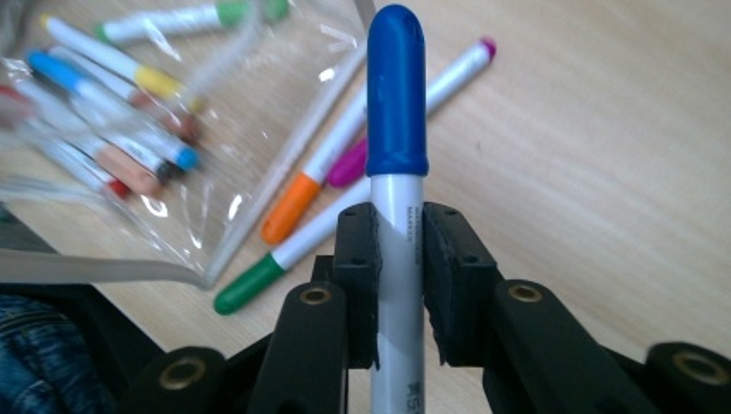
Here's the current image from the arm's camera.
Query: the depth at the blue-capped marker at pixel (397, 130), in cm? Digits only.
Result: 10.4
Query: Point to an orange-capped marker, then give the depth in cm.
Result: (297, 202), 22.8 centimeters
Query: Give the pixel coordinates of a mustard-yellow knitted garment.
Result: no mustard-yellow knitted garment in this image
